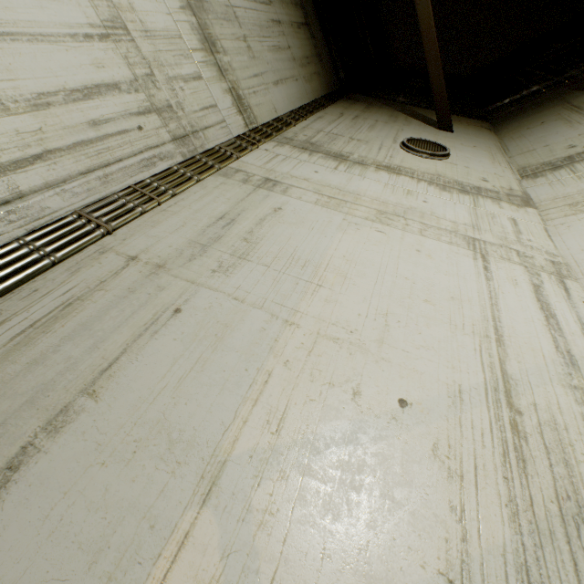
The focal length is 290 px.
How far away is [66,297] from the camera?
177cm

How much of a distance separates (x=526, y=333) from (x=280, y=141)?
3.91 metres

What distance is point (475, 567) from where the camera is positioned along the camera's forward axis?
1090 millimetres

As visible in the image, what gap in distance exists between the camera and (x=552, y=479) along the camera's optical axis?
135 centimetres

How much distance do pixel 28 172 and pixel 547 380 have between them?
3.73 m

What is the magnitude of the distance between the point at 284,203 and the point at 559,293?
2.55 m

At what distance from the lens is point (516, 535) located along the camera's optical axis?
3.86ft

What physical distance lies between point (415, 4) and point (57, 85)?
614cm

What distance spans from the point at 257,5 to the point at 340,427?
6846 mm

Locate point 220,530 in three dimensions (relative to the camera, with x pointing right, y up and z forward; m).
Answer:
(-0.26, -0.88, 1.08)

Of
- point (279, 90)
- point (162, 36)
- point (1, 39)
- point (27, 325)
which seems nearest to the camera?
point (27, 325)

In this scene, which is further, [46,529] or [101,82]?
[101,82]

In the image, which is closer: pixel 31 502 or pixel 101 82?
pixel 31 502

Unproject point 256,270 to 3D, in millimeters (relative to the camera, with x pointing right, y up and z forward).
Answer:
(-261, 159, 2168)

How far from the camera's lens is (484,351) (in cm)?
187

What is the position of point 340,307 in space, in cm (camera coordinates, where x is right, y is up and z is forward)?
(33, -10, 200)

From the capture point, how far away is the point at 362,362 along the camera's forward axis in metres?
1.69

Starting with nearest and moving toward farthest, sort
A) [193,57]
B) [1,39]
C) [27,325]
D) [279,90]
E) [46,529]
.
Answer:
[46,529]
[27,325]
[1,39]
[193,57]
[279,90]

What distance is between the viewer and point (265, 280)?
2.10m

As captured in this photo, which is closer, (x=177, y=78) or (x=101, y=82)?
(x=101, y=82)

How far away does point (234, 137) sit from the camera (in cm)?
396

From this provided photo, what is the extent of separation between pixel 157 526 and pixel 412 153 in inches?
212

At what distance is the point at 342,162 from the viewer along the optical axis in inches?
160
